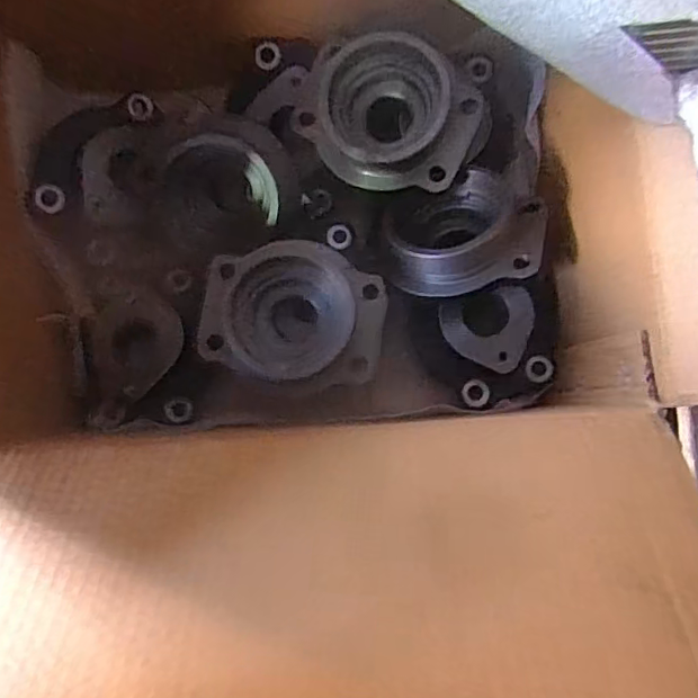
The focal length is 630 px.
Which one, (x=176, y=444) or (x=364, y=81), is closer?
(x=176, y=444)

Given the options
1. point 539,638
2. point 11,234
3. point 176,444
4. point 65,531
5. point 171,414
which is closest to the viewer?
point 539,638

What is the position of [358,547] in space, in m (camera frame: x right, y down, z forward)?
(0.004, 0.079, 0.248)

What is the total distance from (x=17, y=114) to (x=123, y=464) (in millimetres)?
270

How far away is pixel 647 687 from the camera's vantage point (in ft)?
0.672

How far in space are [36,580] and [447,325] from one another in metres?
0.299

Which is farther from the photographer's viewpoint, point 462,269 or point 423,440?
point 462,269

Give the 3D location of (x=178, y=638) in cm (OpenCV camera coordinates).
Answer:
(-6.0, 10.3, 22.2)

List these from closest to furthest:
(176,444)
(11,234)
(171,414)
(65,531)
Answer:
(65,531)
(176,444)
(11,234)
(171,414)

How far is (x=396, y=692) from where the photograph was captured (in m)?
0.205

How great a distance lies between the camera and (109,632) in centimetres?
22.5

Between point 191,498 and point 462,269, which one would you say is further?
point 462,269

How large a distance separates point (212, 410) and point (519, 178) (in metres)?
0.287

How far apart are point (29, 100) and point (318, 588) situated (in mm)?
384

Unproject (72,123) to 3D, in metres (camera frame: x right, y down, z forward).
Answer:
(-0.201, -0.164, 0.455)

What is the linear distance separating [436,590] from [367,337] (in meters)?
0.214

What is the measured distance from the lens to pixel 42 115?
439 mm

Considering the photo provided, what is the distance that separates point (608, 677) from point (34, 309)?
383mm

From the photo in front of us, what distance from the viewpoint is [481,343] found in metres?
0.443

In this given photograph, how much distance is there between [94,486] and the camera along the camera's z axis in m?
0.280

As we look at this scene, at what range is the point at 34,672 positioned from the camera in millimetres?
216

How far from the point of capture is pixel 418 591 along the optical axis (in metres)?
0.232

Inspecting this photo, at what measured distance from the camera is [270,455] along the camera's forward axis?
0.288 meters
